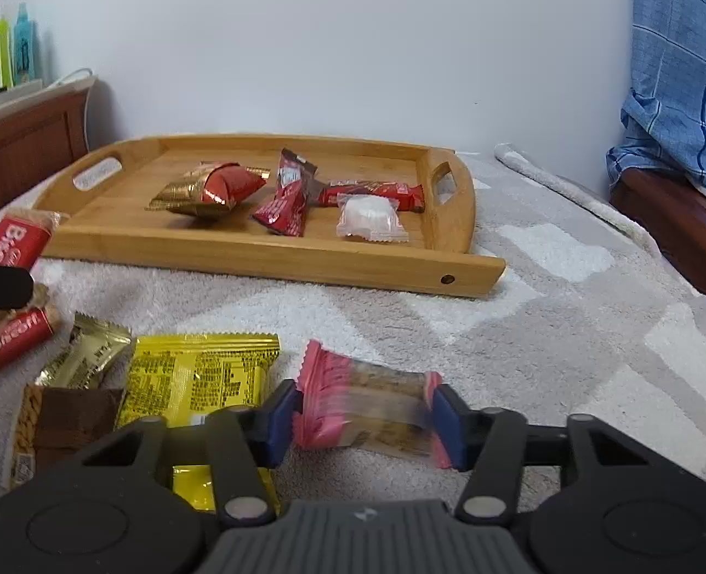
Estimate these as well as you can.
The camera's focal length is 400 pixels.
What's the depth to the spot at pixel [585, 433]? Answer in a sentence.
The z-distance from the camera to the spot at pixel [585, 433] is 76 millimeters.

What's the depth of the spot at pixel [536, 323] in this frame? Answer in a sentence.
The distance from the camera to the spot at pixel [536, 323] is 220 millimeters.

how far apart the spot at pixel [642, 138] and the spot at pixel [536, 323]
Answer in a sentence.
A straight line from the spot at pixel [642, 138] to the spot at pixel [536, 323] would be 501 millimeters long.

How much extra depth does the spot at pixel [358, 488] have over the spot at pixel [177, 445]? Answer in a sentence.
The spot at pixel [358, 488] is farther from the camera than the spot at pixel [177, 445] by 59 millimeters.

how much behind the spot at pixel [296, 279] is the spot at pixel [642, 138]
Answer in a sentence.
The spot at pixel [642, 138] sits deeper in the scene than the spot at pixel [296, 279], by 248 millimeters.

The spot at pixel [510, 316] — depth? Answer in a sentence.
The spot at pixel [510, 316] sits 224 millimeters from the camera.

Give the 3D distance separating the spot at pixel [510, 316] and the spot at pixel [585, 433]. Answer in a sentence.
The 3D distance between the spot at pixel [510, 316] and the spot at pixel [585, 433] comes to 154 millimeters.

